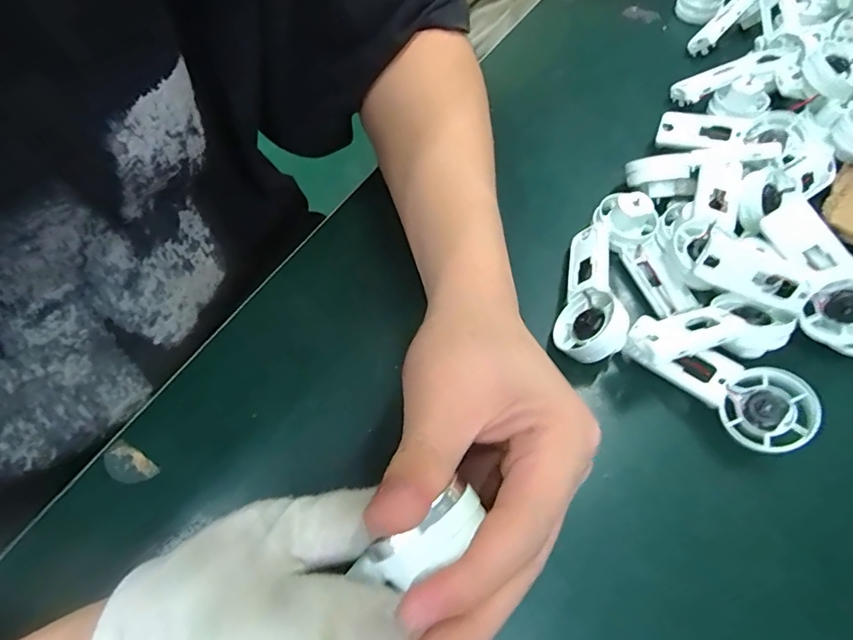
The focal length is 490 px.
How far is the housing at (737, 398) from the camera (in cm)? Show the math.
Opposite edges: (623, 353), (822, 409)
Real size ≈ 10.5 cm
Size in pixels = √((822 − 623)² + (409 − 353)²) = 207 px
Depth = focal length × real size ÷ size in pixels = 490 × 10.5 ÷ 207 = 24.9 cm
